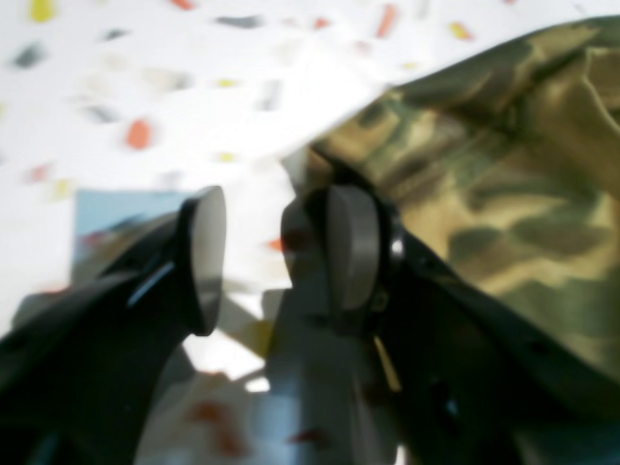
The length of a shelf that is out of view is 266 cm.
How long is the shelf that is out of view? 266 cm
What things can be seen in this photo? Two dark gripper fingers, a camouflage-patterned cloth and a white surface with coloured specks are in view.
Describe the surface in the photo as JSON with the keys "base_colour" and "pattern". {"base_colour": "white", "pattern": "multicoloured specks"}
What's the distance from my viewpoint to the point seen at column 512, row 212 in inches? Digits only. 5.2
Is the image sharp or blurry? Quite blurry
